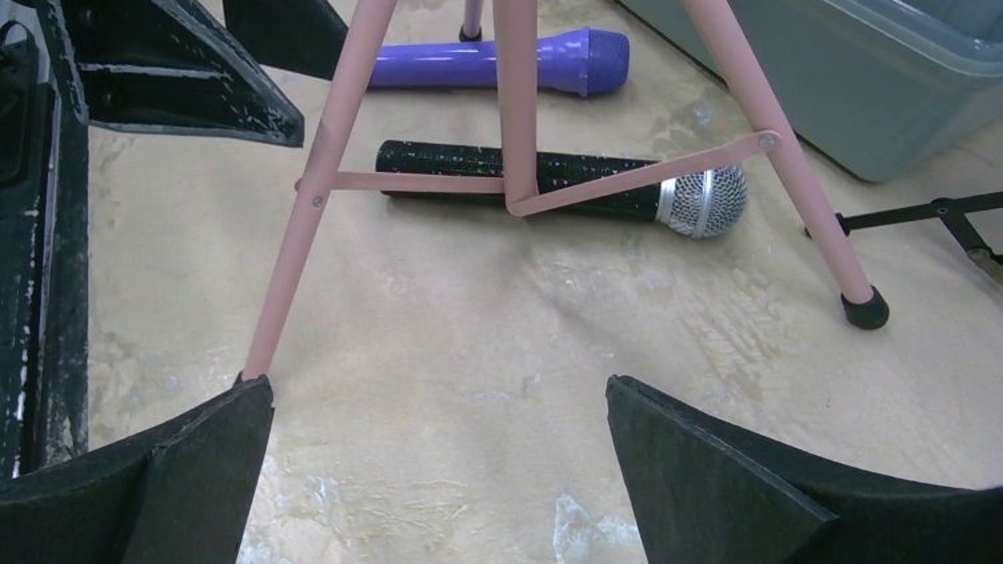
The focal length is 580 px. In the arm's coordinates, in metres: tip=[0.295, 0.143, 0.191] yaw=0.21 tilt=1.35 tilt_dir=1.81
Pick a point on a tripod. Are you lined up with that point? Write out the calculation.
Tripod: pixel (863, 304)
Where the gripper would land if it went straight down: (483, 524)
Error right in the picture: about 0.213 m
Error up in the picture: about 0.098 m
Picture right, in the arm's axes = (cos(yaw), sin(yaw)) = (cos(0.21), sin(0.21)) = (0.978, 0.208)
Picture up, in the arm's axes = (-sin(yaw), cos(yaw)) = (-0.208, 0.978)
Move = error right * picture right + error up * picture up = 0.213 * (0.978, 0.208) + 0.098 * (-0.208, 0.978) = (0.188, 0.140) m
Goal = tip + move = (0.295, 0.143) + (0.188, 0.140) = (0.483, 0.283) m
Distance to move = sqrt(0.188^2 + 0.140^2) = 0.234 m
Lined up (within 0.02 m)? 0.234 >= 0.02, so no
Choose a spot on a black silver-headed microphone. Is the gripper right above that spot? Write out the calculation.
Black silver-headed microphone: pixel (694, 203)
Where the gripper would land if it went straight down: (483, 524)
Error right in the picture: about 0.135 m
Error up in the picture: about 0.161 m
Picture right, in the arm's axes = (cos(yaw), sin(yaw)) = (cos(0.21), sin(0.21)) = (0.978, 0.208)
Picture up, in the arm's axes = (-sin(yaw), cos(yaw)) = (-0.208, 0.978)
Move = error right * picture right + error up * picture up = 0.135 * (0.978, 0.208) + 0.161 * (-0.208, 0.978) = (0.099, 0.186) m
Goal = tip + move = (0.295, 0.143) + (0.099, 0.186) = (0.394, 0.329) m
Distance to move = sqrt(0.099^2 + 0.186^2) = 0.211 m
Lined up (within 0.02 m)? 0.211 >= 0.02, so no
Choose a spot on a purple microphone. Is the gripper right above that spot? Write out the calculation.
Purple microphone: pixel (580, 56)
Where the gripper would land if it went straight down: (483, 524)
Error right in the picture: about 0.087 m
Error up in the picture: about 0.299 m
Picture right, in the arm's axes = (cos(yaw), sin(yaw)) = (cos(0.21), sin(0.21)) = (0.978, 0.208)
Picture up, in the arm's axes = (-sin(yaw), cos(yaw)) = (-0.208, 0.978)
Move = error right * picture right + error up * picture up = 0.087 * (0.978, 0.208) + 0.299 * (-0.208, 0.978) = (0.023, 0.311) m
Goal = tip + move = (0.295, 0.143) + (0.023, 0.311) = (0.318, 0.454) m
Distance to move = sqrt(0.023^2 + 0.311^2) = 0.312 m
Lined up (within 0.02 m)? 0.312 >= 0.02, so no
